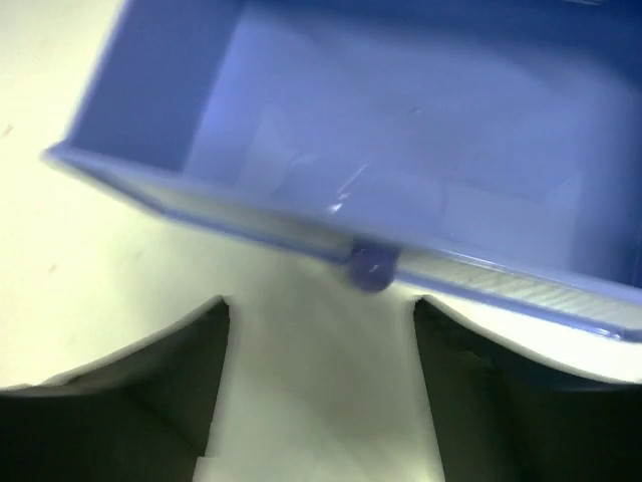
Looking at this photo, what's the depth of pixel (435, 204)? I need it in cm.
18 cm

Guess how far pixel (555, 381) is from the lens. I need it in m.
0.07 m

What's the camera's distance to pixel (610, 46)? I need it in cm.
19 cm

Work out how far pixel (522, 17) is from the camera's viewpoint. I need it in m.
0.20 m

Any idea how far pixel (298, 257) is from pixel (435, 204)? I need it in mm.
69 mm

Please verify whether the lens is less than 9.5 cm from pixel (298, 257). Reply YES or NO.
NO

